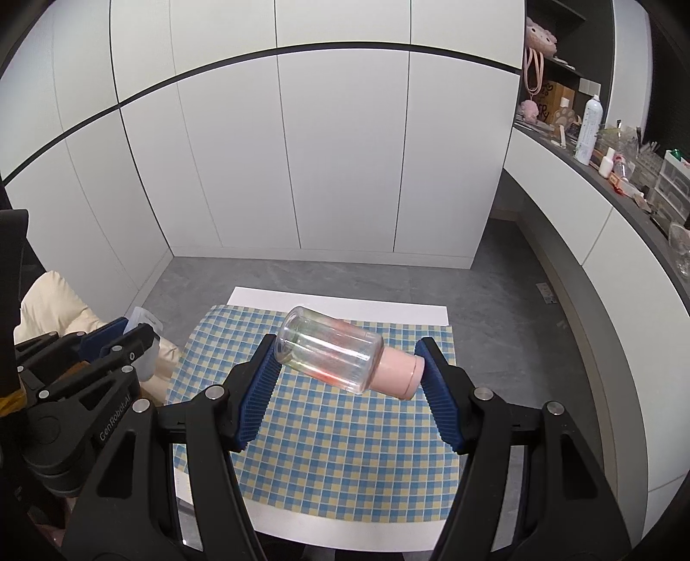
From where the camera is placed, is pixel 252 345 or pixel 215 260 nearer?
pixel 252 345

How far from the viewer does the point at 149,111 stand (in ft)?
2.65

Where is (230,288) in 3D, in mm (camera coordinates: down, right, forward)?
(78, -596, 1279)

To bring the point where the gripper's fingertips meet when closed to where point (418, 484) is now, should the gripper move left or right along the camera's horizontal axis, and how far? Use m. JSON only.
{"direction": "right", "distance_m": 0.123}

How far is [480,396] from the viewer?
6.7 cm

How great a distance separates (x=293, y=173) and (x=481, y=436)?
44.54 inches

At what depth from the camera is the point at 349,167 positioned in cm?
101.9

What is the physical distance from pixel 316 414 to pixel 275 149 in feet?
3.16

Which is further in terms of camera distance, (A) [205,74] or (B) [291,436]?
(A) [205,74]

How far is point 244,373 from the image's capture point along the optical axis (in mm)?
82

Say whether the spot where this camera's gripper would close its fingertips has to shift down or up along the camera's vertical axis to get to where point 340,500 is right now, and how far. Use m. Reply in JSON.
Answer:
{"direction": "down", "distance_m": 0.343}

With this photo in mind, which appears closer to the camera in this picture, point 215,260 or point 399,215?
point 399,215

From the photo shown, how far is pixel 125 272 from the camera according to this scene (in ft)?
3.44

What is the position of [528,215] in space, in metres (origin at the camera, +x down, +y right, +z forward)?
(-0.407, 1.281, 1.527)

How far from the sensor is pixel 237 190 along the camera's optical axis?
1122mm

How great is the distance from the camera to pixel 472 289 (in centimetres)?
124.3

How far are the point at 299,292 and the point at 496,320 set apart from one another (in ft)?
3.14

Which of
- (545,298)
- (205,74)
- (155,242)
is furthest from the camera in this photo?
(155,242)

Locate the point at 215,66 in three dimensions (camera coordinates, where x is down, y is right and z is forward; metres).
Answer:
(-0.807, -0.513, 0.707)

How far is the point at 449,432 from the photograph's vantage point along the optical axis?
0.215 feet

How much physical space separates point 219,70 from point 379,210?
3.042 ft

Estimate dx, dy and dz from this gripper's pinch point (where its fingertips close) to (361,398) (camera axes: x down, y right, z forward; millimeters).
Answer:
(200, 26, 334)

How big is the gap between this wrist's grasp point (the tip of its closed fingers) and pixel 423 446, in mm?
400

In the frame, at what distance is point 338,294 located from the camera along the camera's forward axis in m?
1.25

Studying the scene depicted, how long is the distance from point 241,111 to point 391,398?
108.6 centimetres

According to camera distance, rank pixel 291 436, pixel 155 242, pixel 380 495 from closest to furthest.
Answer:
1. pixel 380 495
2. pixel 291 436
3. pixel 155 242

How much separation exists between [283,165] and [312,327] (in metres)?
1.07
